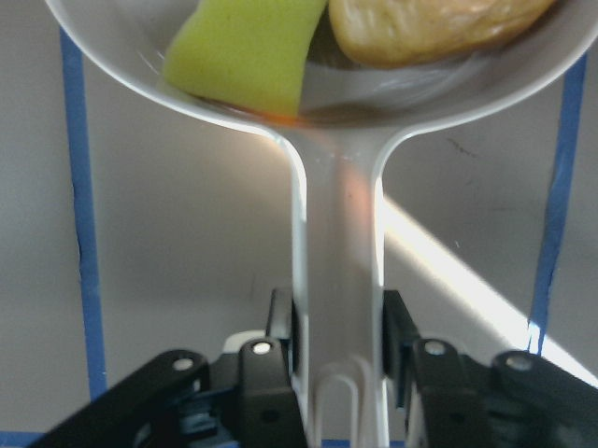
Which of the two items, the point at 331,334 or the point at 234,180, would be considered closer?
the point at 331,334

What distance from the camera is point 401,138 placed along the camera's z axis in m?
0.14

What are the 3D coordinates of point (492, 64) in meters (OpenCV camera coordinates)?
(0.075, -0.062, 0.170)

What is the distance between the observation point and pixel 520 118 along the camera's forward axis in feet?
0.71

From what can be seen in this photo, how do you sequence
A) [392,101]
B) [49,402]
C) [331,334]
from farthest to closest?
[49,402] > [392,101] > [331,334]

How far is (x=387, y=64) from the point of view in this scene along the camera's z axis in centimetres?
17.2

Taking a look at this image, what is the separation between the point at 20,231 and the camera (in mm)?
221

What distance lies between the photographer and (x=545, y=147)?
220 millimetres

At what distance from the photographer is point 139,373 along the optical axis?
9.4 cm

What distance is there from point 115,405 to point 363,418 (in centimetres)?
7.7

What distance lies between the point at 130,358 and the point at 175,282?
48 mm

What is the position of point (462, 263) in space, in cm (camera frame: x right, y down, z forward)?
(8.3, 2.1, 22.5)

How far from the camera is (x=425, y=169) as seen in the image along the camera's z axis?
219 mm

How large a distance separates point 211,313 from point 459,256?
133mm

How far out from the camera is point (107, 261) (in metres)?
0.22

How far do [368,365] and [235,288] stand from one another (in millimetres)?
109

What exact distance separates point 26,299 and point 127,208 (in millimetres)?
72

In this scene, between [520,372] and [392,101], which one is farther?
[392,101]

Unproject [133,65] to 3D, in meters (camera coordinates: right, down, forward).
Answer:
(-0.064, -0.060, 0.163)

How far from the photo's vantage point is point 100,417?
81 millimetres

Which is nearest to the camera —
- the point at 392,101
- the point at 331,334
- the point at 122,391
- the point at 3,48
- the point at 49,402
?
the point at 122,391

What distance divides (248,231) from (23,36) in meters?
0.14
